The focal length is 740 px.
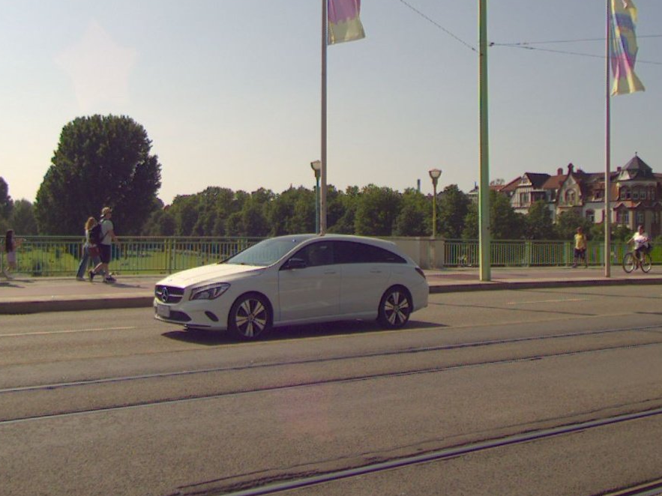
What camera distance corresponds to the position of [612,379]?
24.0ft

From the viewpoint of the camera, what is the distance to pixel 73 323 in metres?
11.1

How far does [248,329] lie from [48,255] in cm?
1053

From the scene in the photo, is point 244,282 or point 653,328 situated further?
point 653,328

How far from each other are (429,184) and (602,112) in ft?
20.0

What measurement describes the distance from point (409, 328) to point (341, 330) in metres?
1.27

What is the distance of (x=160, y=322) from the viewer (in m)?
11.3

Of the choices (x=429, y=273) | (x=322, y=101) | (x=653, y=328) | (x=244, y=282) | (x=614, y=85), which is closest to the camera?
(x=244, y=282)

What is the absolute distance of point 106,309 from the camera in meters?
13.6

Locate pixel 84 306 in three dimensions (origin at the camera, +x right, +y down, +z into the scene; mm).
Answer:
(-4768, 1095, 13821)

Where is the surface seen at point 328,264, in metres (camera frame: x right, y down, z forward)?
(-0.07, 0.24, 11.10)

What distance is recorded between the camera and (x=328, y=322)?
38.6 ft

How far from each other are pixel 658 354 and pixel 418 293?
4189 mm

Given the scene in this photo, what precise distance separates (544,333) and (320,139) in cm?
971

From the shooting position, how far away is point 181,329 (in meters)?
10.6

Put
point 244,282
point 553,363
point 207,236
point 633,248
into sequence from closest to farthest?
point 553,363 → point 244,282 → point 207,236 → point 633,248

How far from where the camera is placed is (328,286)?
11.0 metres

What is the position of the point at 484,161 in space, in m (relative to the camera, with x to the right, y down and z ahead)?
(4.43, -2.48, 22.55)

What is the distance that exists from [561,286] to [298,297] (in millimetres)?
12020

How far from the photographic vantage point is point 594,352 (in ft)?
28.8

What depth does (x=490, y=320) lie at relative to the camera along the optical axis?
11.4m

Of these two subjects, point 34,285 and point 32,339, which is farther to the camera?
point 34,285

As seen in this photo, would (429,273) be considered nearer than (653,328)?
No
